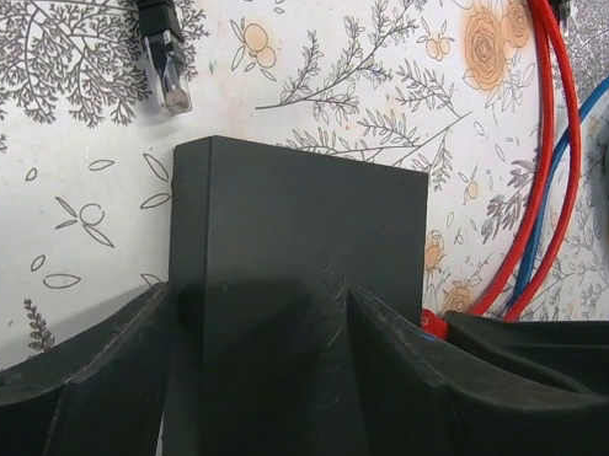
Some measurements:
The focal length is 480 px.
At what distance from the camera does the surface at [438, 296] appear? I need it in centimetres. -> The depth is 24.8 centimetres.
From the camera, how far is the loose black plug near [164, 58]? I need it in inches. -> Close to 5.4 inches.
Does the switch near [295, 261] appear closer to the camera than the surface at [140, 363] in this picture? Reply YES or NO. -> NO
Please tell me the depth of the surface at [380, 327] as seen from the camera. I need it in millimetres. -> Looks like 109 millimetres.
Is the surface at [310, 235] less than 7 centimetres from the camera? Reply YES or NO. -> NO
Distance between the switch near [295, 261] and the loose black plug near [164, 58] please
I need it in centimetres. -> roughly 7.2 centimetres
